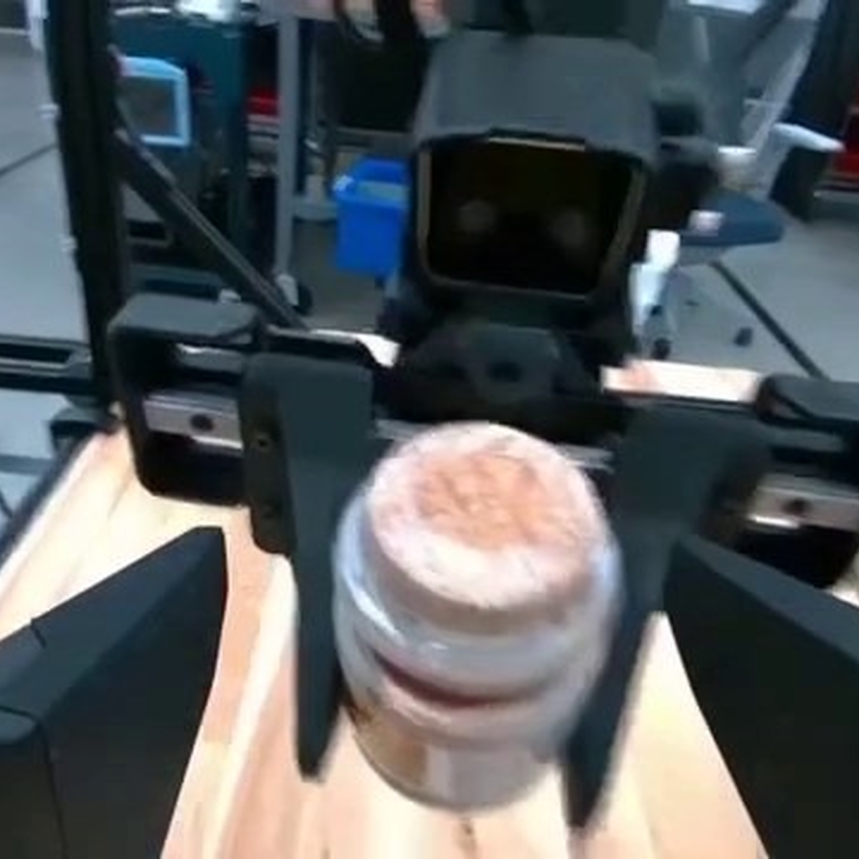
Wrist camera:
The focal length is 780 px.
1. What lateral and vertical jog brings the TCP onto the line toward the cork lid near [487, 523] (inches)? Answer in JSON. Positive means left and up.
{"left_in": -0.1, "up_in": 0.4}
2. How far is the white-lidded spice jar near [478, 597] from the end of the gripper fingers (inches)? Answer in JSON.
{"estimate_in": 0.7}
